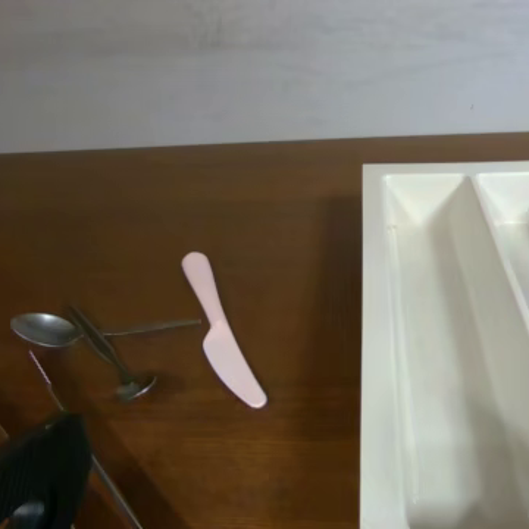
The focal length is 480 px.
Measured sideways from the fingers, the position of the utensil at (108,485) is 111mm to the left.
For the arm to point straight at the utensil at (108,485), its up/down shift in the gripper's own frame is 142mm down.
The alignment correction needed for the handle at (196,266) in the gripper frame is 103mm to the left and 105mm down.
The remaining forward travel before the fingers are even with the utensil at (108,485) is 102mm.
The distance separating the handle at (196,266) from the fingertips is 325mm.
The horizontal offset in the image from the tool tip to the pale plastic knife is 65mm to the left.
